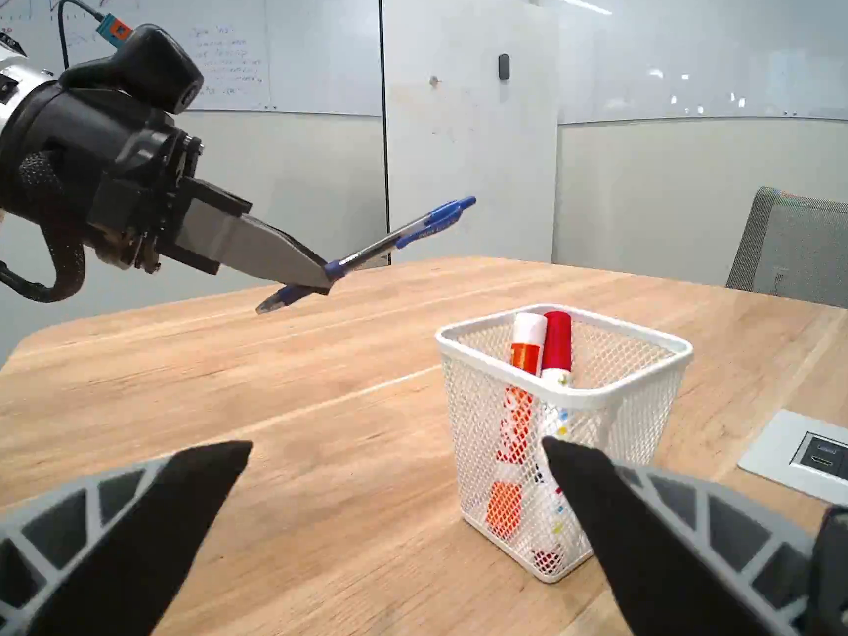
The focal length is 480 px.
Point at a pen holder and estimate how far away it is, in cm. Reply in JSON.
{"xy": [500, 490], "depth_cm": 23.0}
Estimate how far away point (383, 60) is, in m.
1.97
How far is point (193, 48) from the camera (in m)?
1.75
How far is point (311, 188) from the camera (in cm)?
218.1
